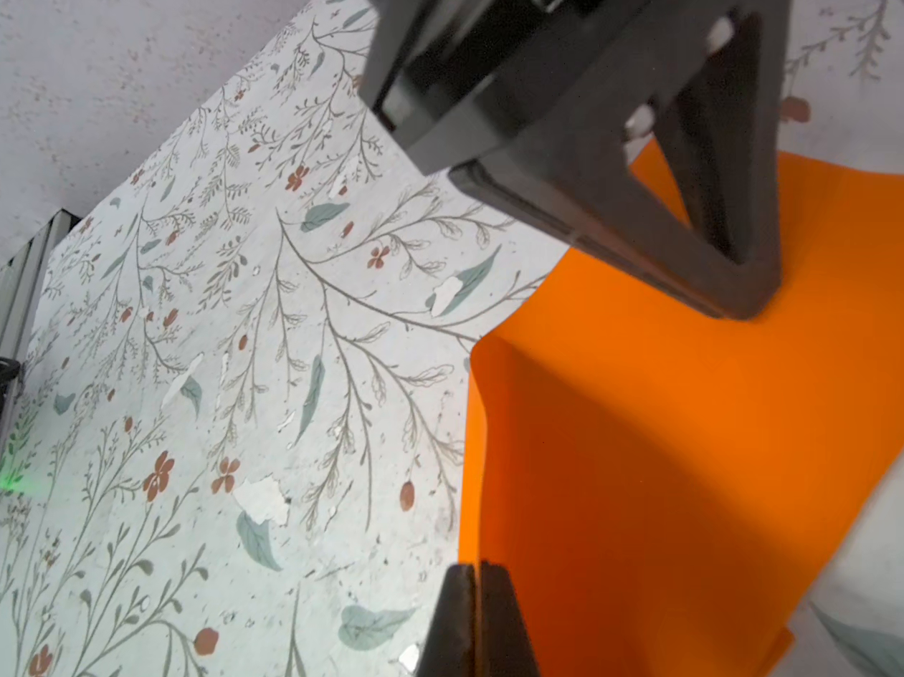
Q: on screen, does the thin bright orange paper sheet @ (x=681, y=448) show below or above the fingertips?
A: Above
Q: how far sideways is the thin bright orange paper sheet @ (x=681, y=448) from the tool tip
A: Right 5.0 cm
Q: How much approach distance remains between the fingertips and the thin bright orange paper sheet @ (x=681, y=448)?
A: Around 3.0 cm
